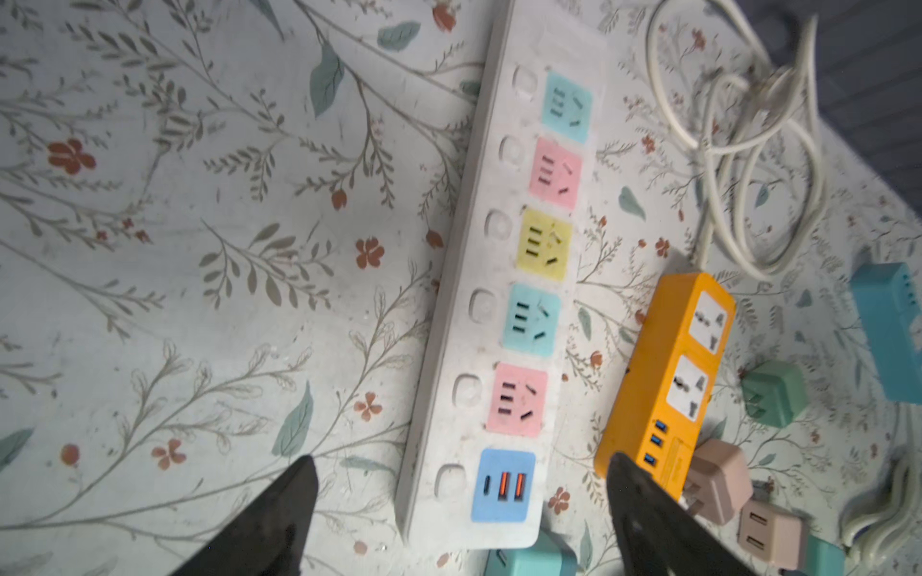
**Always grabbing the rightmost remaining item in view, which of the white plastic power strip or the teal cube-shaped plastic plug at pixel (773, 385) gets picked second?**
the white plastic power strip

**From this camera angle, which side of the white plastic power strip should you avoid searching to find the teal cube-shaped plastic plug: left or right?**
left

